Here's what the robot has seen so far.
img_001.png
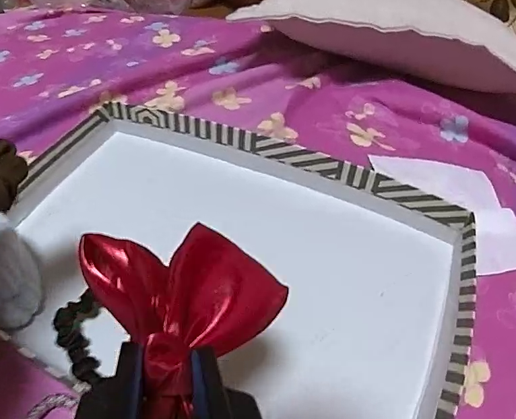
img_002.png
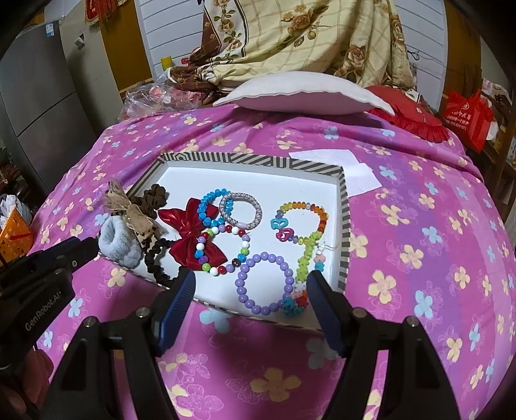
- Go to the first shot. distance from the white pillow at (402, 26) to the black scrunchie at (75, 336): 42 cm.
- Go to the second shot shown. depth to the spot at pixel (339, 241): 21 cm.
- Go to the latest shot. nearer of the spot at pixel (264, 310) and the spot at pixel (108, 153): The spot at pixel (264, 310).
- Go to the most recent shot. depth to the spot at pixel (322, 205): 27 cm.
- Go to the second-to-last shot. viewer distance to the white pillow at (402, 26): 40 cm.
